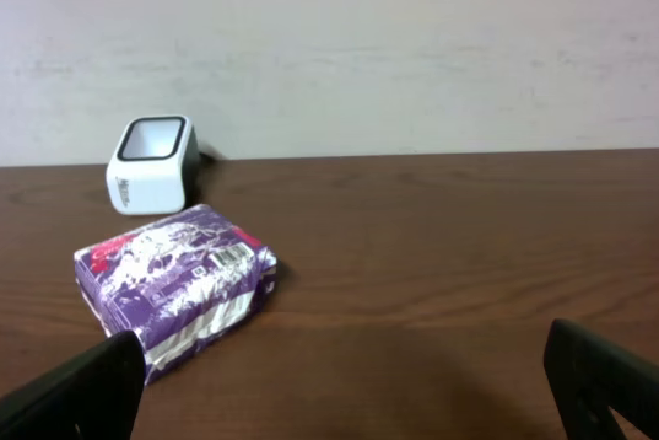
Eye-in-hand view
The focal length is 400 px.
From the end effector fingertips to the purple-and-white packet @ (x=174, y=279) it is 21.8 centimetres.
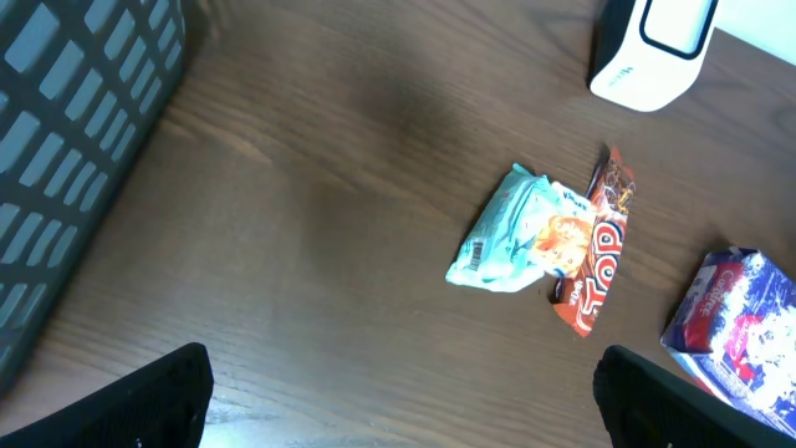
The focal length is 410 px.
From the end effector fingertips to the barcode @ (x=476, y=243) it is 24.8 centimetres.
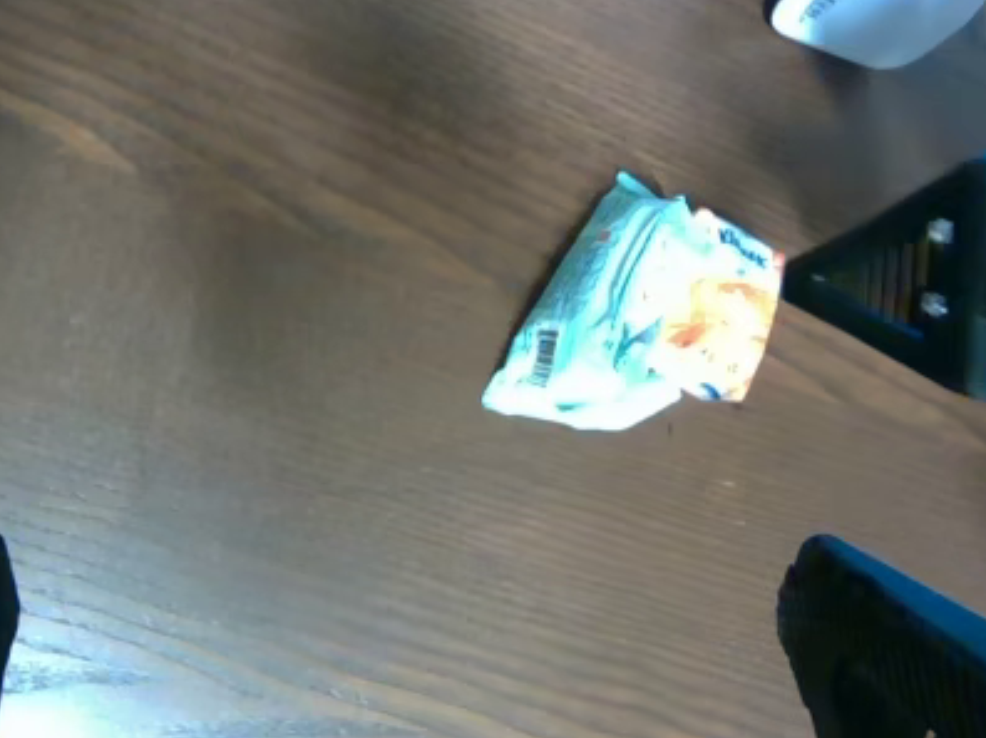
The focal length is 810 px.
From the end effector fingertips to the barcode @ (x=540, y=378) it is 24.9 centimetres.
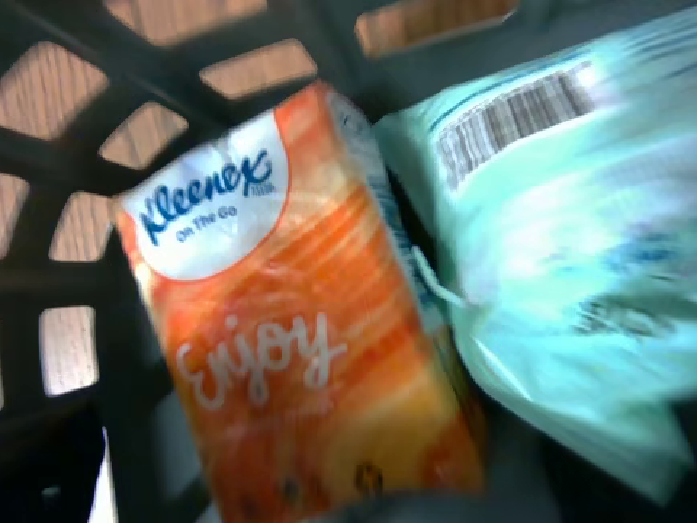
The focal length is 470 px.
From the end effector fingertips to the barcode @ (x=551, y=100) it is 7.2 centimetres.
